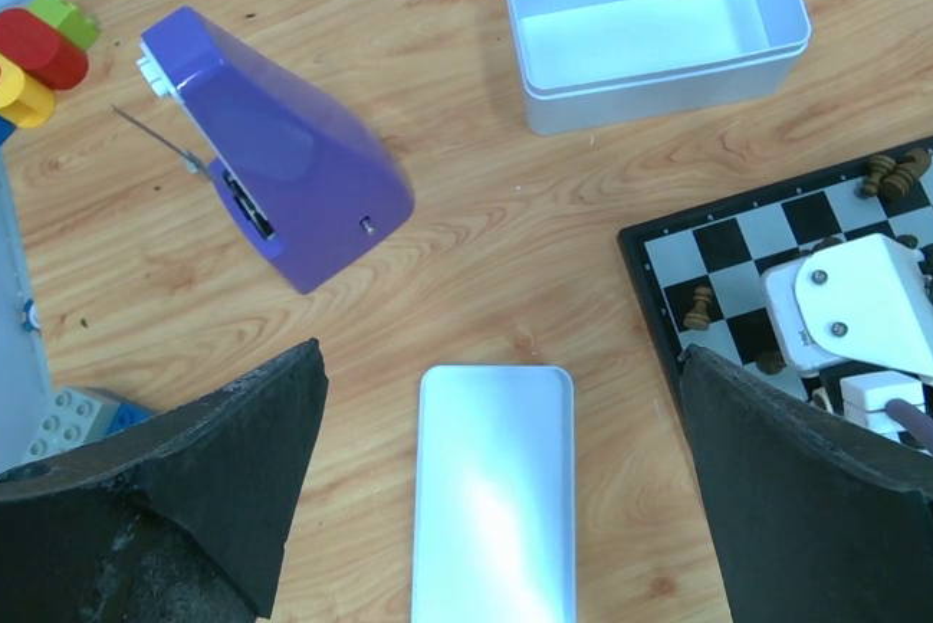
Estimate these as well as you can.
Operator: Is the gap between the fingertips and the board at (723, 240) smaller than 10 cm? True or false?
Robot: False
